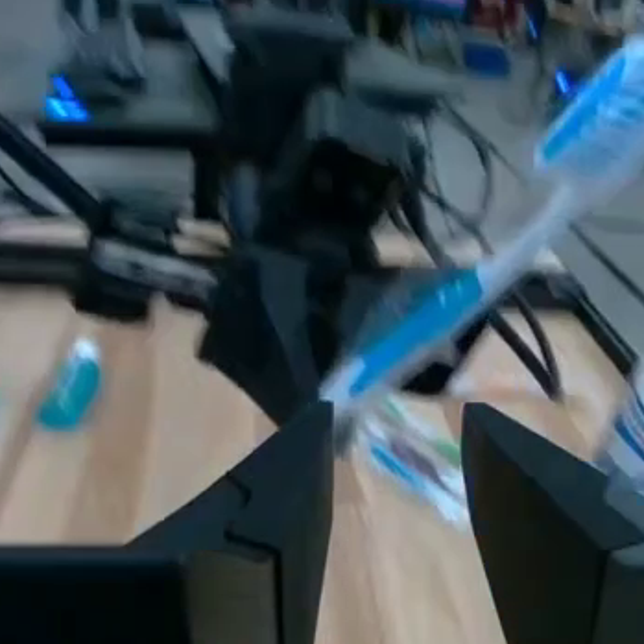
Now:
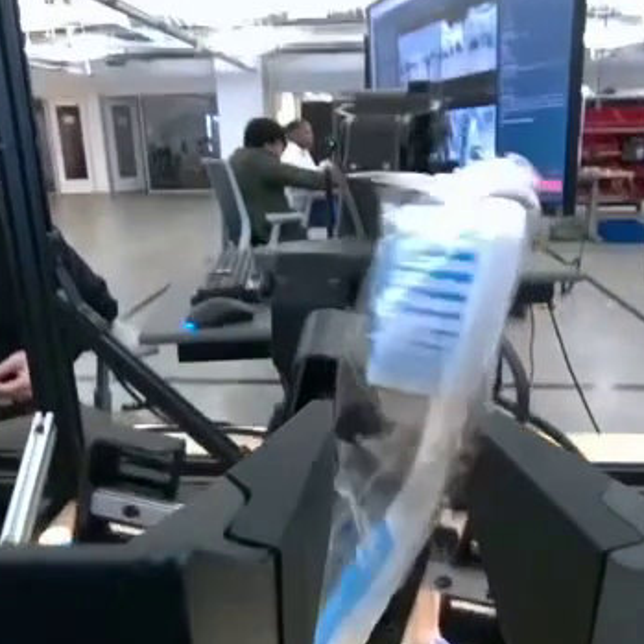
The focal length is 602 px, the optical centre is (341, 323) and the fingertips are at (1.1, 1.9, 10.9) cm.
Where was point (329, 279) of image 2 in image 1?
[314, 59]
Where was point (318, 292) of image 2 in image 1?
[301, 71]
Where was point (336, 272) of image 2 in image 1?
[317, 52]
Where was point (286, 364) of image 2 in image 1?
[265, 147]
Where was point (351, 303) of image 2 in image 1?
[338, 87]
